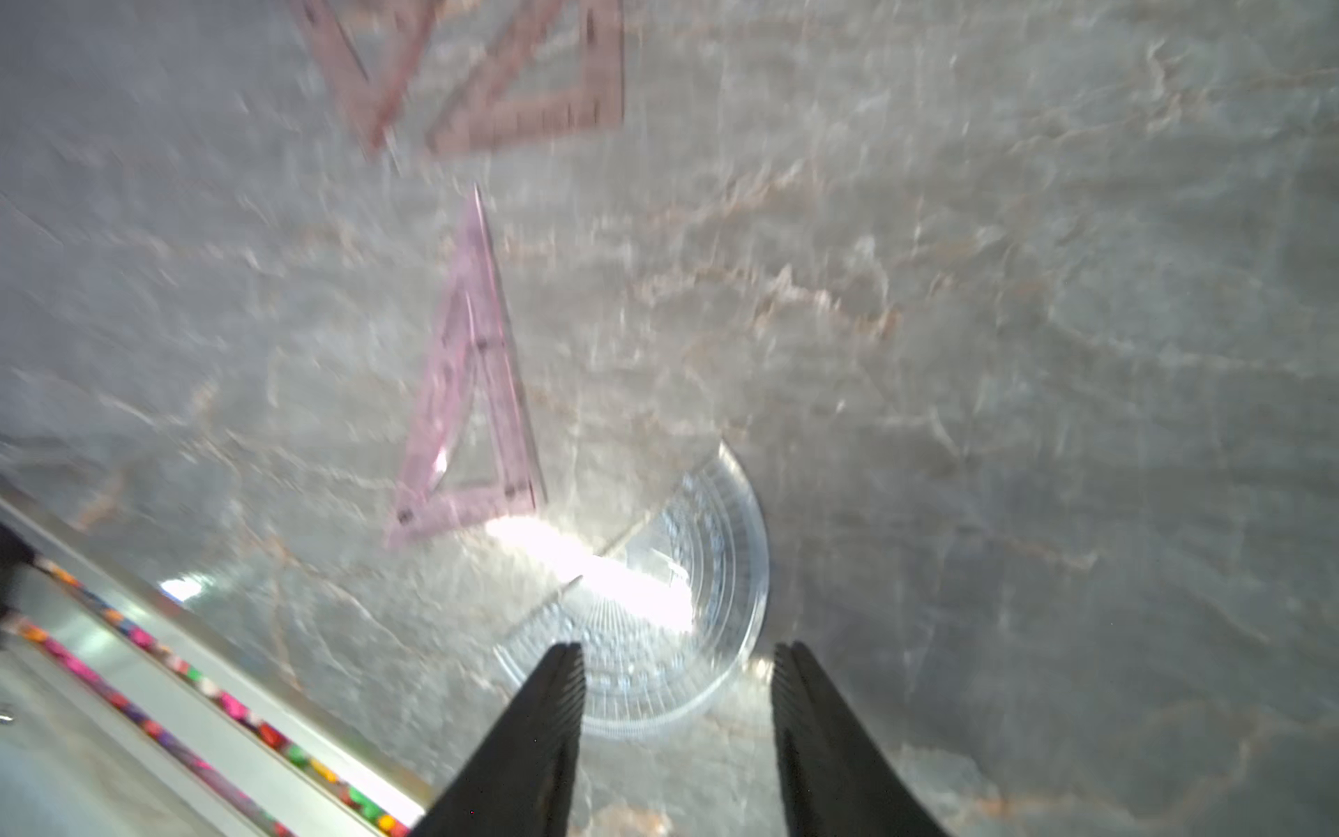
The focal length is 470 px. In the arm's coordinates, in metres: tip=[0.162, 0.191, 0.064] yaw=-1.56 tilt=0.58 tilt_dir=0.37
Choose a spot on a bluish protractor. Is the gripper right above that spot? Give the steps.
Bluish protractor: pixel (723, 551)
Spot straight below the gripper: (713, 595)
Gap right in the image ≈ 0.003 m
Gap up in the image ≈ 0.013 m
Image right, in the arm's axes = (cos(yaw), sin(yaw)) = (cos(-1.56), sin(-1.56)) = (0.011, -1.000)
Image up, in the arm's axes = (-sin(yaw), cos(yaw)) = (1.000, 0.011)
Move = gap right × image right + gap up × image up = 0.003 × (0.011, -1.000) + 0.013 × (1.000, 0.011) = (0.013, -0.003) m
Goal = tip + move = (0.162, 0.191) + (0.013, -0.003) = (0.175, 0.188) m
Distance to move = √(0.013² + (-0.003)²) = 0.013 m
Lined up (within 0.02 m)? 0.013 < 0.02, so yes
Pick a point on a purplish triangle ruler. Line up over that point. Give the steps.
Purplish triangle ruler: pixel (478, 506)
Spot straight below the gripper: (713, 595)
Gap right in the image ≈ -0.084 m
Gap up in the image ≈ 0.024 m
Image right, in the arm's axes = (cos(yaw), sin(yaw)) = (cos(-1.56), sin(-1.56)) = (0.011, -1.000)
Image up, in the arm's axes = (-sin(yaw), cos(yaw)) = (1.000, 0.011)
Move = gap right × image right + gap up × image up = -0.084 × (0.011, -1.000) + 0.024 × (1.000, 0.011) = (0.023, 0.084) m
Goal = tip + move = (0.162, 0.191) + (0.023, 0.084) = (0.185, 0.275) m
Distance to move = √(0.023² + 0.084²) = 0.087 m
Lined up before the move (within 0.02 m)? 0.087 ≥ 0.02, so no
